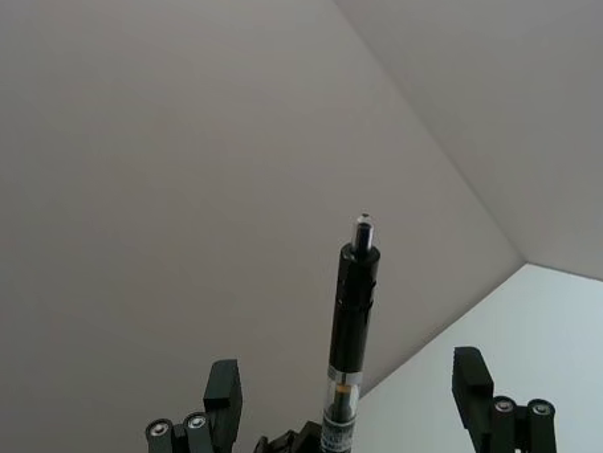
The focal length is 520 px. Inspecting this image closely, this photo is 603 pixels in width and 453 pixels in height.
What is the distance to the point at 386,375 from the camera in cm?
81.4

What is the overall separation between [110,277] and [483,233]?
55.4 centimetres

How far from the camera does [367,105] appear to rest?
768 millimetres

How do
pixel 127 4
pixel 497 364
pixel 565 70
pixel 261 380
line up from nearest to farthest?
pixel 565 70, pixel 497 364, pixel 127 4, pixel 261 380

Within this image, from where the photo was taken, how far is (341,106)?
0.76 meters

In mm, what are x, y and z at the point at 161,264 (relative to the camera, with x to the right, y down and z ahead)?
(-192, 52, 729)

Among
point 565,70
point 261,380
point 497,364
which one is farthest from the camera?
point 261,380

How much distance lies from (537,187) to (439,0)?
250mm

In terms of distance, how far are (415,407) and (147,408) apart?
0.37m

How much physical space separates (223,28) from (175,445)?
2.201 ft

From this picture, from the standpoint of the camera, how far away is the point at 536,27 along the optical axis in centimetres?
41.9

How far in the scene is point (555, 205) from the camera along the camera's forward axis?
0.60 m

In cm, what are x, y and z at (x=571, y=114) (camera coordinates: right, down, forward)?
(24.6, -10.2, 45.7)

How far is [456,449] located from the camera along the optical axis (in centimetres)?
57.7

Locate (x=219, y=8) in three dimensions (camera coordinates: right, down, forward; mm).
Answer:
(-113, -302, 723)

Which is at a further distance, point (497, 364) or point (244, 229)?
point (244, 229)

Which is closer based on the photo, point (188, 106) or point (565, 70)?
point (565, 70)

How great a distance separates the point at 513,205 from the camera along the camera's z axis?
711mm

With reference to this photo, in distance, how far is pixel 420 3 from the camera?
55.3 centimetres

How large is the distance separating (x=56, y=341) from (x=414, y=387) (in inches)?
19.50

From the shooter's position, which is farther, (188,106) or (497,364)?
(188,106)

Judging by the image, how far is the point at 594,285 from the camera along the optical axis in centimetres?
62.6

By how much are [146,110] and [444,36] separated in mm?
400
